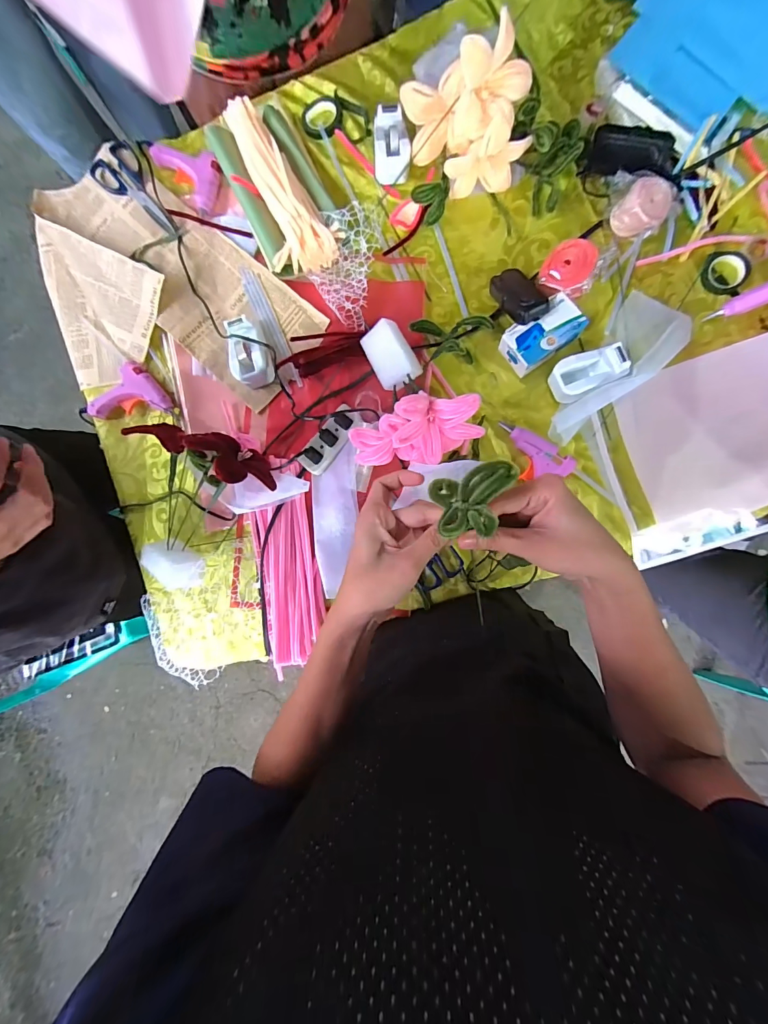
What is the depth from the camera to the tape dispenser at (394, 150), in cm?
61.7
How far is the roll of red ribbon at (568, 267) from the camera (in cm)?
57.2
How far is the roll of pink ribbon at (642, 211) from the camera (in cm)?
56.0
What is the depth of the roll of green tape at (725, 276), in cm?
58.4
